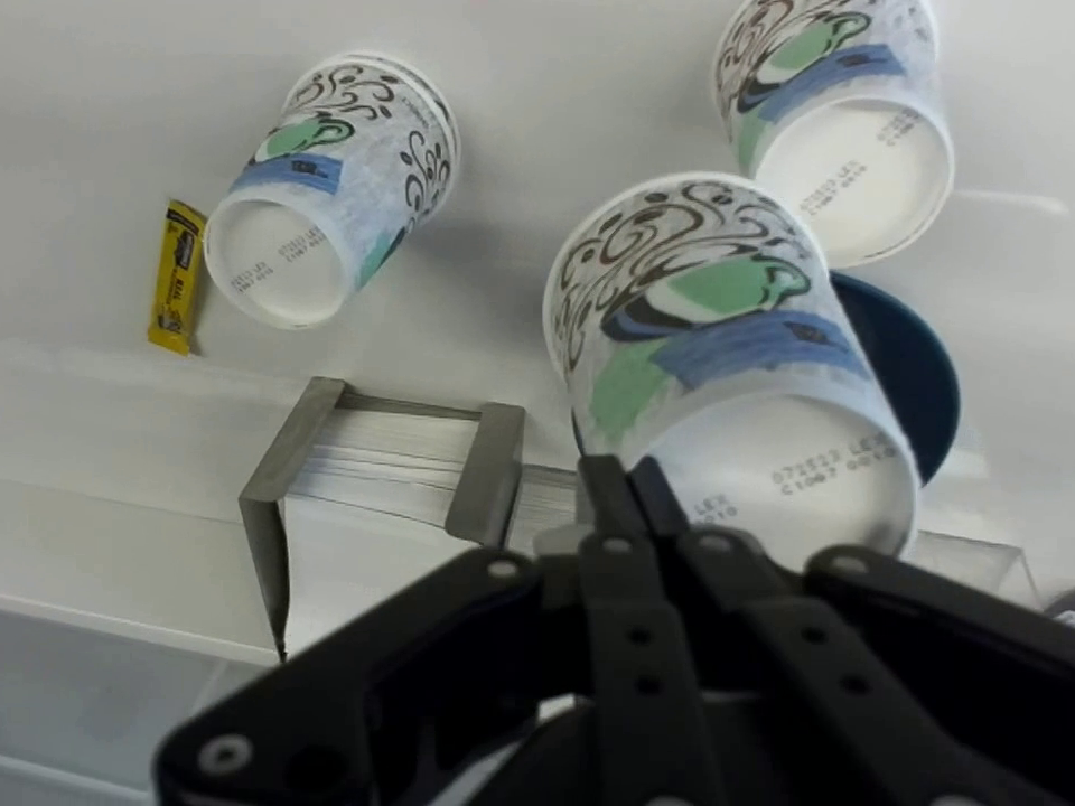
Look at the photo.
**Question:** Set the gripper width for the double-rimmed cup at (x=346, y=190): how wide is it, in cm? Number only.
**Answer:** 6.9

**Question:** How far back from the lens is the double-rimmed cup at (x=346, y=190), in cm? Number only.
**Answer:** 31.9

